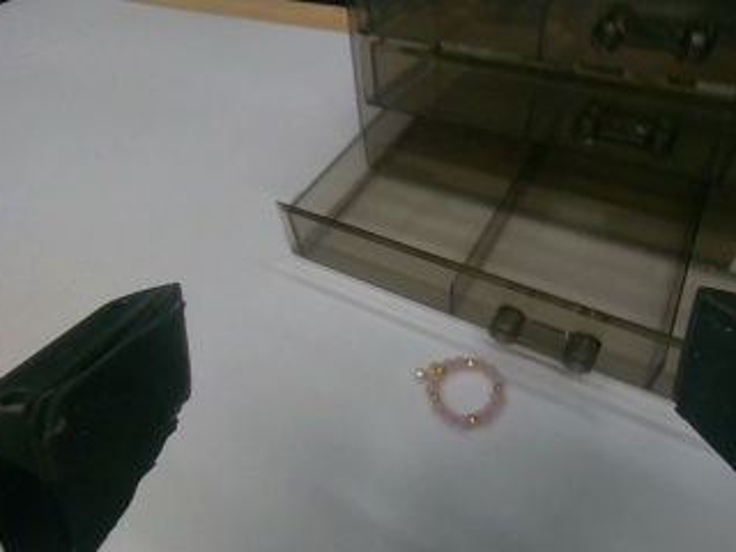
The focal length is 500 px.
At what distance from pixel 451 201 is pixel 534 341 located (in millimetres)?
96

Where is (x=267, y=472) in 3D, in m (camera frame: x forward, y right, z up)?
(0.161, -0.032, -0.063)

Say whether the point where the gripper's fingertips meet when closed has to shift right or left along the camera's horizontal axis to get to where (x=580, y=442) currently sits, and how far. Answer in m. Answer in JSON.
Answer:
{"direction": "right", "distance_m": 0.056}

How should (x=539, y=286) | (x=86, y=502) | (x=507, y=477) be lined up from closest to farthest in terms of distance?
(x=86, y=502) < (x=507, y=477) < (x=539, y=286)

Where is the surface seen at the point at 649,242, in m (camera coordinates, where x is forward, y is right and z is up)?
(0.208, 0.119, 0.014)

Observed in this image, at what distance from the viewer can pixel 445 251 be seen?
221 mm

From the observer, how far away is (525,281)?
20.4cm

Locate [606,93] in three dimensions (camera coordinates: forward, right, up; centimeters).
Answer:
(17.6, 8.5, 6.5)

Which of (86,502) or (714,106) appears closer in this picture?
(86,502)

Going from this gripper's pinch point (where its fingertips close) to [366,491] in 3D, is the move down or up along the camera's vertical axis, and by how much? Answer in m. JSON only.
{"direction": "down", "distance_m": 0.060}

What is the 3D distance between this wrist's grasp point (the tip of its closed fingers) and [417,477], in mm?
71

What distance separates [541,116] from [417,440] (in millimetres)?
132

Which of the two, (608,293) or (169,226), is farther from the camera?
(169,226)

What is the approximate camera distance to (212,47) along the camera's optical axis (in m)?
0.40

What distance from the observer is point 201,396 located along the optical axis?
0.18 metres

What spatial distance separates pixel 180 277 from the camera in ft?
0.74

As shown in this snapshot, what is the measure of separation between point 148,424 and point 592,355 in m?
0.13

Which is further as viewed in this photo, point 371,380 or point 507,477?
point 371,380

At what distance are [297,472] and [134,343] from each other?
0.10 metres

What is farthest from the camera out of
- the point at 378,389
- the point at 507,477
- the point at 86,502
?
the point at 378,389

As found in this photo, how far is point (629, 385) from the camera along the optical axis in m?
0.17

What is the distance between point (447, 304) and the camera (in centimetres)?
19.1

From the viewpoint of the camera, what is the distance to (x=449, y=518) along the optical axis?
0.480 ft

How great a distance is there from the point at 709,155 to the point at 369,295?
13.4cm

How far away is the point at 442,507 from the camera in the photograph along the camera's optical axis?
0.15 metres

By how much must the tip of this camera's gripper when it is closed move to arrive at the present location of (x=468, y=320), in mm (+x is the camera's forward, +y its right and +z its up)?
(80, 27, -11)

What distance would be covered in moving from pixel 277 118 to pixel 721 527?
28.9cm
